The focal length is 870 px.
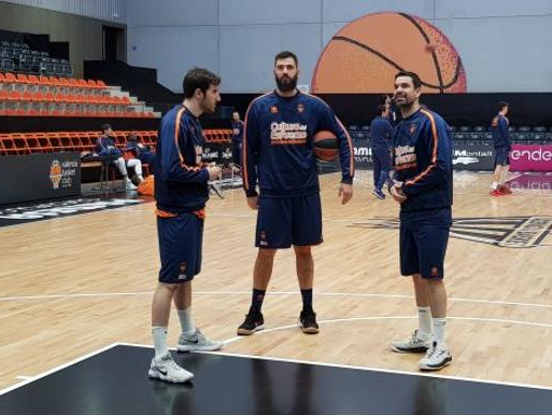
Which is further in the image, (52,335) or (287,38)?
(287,38)

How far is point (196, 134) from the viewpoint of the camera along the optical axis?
5.13m

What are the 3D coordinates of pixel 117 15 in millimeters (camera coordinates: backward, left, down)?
(-29609, 5354, -6484)

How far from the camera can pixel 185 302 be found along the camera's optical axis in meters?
5.50

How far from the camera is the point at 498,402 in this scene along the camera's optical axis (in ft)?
15.0

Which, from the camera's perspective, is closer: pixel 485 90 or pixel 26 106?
pixel 26 106

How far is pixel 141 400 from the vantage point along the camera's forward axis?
4.63 meters

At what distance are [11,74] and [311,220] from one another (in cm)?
1630

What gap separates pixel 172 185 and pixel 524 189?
14170 mm

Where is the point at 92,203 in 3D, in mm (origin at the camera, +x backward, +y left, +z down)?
(-15502, 3259, -76)

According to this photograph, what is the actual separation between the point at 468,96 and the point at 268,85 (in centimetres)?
667

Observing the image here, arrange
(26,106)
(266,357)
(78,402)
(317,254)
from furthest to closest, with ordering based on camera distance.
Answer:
(26,106)
(317,254)
(266,357)
(78,402)

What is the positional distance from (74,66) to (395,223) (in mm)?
16922

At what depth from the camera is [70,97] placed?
73.0 feet

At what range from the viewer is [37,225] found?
40.8 feet

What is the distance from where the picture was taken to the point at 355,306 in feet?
23.2

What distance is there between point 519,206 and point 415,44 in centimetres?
1278

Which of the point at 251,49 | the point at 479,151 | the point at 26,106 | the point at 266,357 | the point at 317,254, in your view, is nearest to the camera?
the point at 266,357

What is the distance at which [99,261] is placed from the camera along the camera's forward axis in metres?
9.44

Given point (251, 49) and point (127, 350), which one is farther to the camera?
point (251, 49)

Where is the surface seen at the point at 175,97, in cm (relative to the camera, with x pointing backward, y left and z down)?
(-2712, 311, -341)

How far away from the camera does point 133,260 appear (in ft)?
31.1

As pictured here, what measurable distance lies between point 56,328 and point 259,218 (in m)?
1.71
